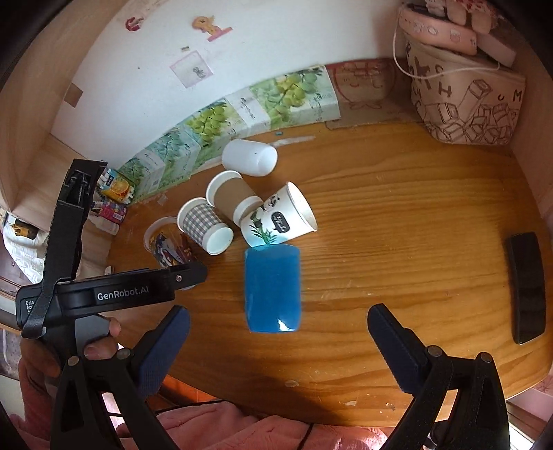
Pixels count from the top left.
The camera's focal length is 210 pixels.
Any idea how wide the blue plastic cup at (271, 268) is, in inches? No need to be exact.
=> 3 inches, roughly.
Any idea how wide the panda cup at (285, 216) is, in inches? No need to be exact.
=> 2 inches, roughly.
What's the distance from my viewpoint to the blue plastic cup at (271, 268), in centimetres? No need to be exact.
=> The blue plastic cup at (271, 268) sits about 25 centimetres away.
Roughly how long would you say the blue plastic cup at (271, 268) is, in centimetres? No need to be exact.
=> Approximately 11 centimetres.
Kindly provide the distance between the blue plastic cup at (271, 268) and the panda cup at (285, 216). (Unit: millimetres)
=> That's roughly 62 millimetres.
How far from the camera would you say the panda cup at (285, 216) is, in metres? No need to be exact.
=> Roughly 0.25 metres from the viewpoint.
